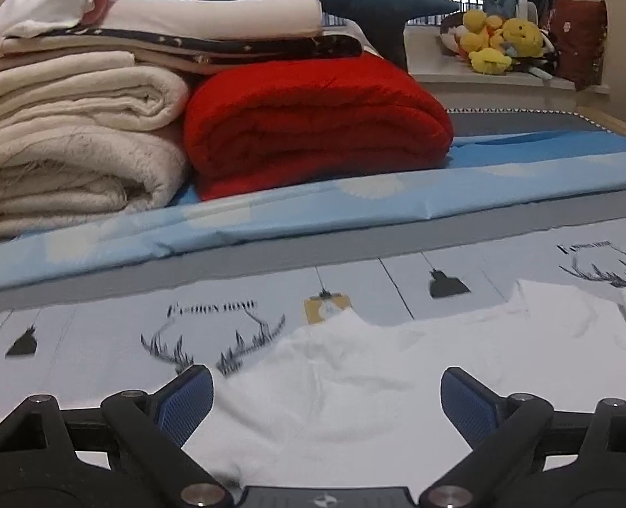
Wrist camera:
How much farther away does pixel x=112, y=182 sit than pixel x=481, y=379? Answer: 37.3 cm
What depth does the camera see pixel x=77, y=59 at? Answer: 71.6 cm
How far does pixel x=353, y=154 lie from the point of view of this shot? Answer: 88.0 cm
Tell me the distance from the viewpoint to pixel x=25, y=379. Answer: 44.9 cm
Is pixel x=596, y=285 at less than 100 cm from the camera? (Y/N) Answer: Y
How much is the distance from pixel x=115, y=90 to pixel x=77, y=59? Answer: 11.6 cm
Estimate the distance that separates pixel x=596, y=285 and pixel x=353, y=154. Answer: 55.1 cm
